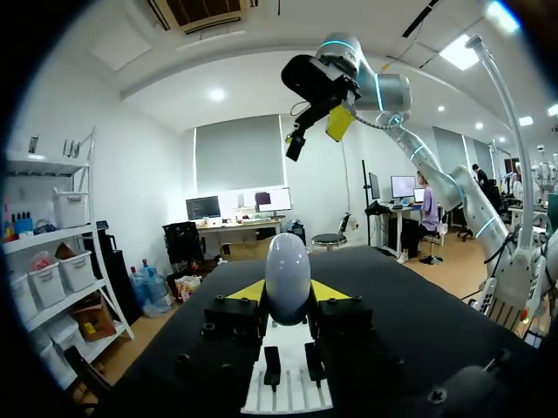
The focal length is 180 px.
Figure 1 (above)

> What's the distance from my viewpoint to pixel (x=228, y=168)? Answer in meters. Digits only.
2.84
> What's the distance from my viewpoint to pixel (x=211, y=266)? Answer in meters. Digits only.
2.27
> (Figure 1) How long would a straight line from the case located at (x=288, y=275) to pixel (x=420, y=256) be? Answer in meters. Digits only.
2.77
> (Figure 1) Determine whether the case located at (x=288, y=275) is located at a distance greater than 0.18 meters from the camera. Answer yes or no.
No.
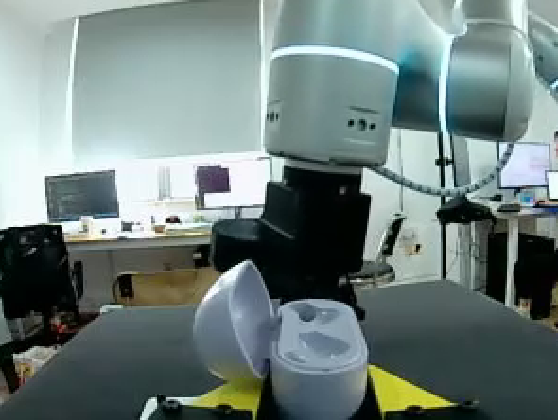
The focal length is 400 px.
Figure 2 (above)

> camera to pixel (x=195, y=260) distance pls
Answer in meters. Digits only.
2.56
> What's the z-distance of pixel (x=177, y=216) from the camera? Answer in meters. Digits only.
2.63
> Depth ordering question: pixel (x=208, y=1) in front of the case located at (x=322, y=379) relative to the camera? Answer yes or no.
No.
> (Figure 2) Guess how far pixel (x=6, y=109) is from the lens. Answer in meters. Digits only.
2.33
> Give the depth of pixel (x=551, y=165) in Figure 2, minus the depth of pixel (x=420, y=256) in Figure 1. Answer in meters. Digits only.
0.45
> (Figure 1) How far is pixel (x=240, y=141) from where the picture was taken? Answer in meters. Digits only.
2.83
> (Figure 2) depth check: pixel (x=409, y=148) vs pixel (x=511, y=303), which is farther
pixel (x=409, y=148)
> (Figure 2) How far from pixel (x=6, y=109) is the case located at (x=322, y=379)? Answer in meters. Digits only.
3.09
